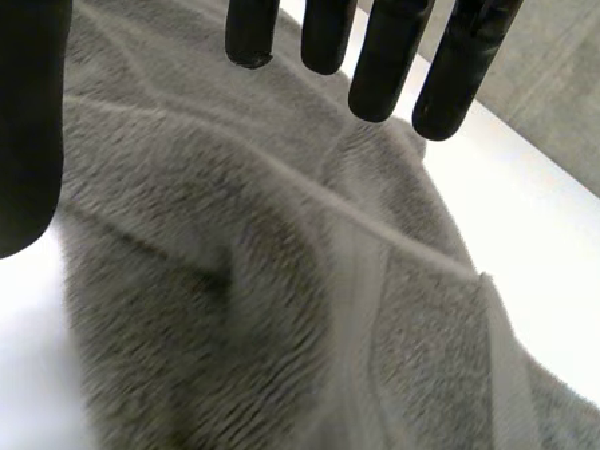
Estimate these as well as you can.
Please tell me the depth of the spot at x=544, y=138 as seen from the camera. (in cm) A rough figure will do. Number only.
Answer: 64
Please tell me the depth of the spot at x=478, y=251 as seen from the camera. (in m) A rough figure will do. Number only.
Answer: 0.37
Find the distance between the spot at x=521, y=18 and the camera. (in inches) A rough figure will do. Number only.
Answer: 25
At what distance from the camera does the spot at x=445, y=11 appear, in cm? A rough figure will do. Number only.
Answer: 70
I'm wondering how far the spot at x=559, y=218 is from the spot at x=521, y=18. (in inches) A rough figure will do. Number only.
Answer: 11
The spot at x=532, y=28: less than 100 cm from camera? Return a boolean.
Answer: True
